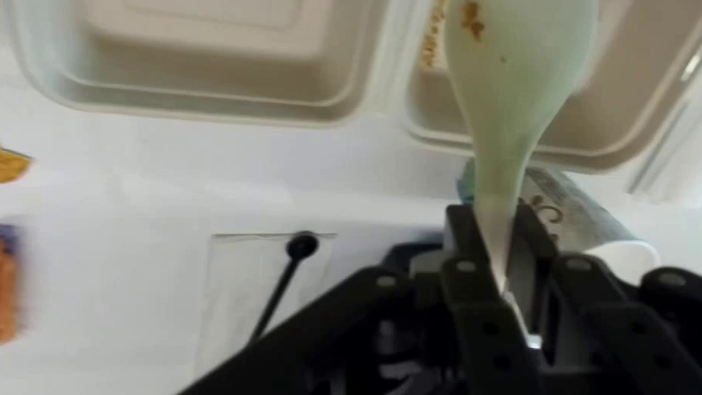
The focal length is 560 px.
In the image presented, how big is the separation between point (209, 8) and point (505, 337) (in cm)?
21.5

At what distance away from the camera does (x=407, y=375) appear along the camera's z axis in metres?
0.12

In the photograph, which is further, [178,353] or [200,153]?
[178,353]

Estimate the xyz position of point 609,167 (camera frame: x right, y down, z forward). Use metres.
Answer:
(0.150, -0.017, 0.315)

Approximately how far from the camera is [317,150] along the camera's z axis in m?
0.33

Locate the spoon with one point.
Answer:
[521, 26]

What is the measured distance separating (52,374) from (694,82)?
448mm

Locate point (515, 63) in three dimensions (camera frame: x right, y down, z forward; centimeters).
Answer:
(4.5, -3.6, 14.8)

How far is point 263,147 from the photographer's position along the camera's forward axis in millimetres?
316

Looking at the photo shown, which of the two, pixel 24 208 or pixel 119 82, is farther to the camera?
pixel 24 208

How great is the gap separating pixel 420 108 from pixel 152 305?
0.738 feet

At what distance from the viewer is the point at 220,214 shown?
1.125 ft

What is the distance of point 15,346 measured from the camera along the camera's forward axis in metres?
0.38

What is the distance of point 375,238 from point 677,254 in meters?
0.33

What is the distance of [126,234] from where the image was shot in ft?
1.10

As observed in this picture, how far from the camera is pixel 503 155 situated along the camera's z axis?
0.16 metres

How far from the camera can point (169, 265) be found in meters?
0.36

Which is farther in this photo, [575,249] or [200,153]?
[200,153]
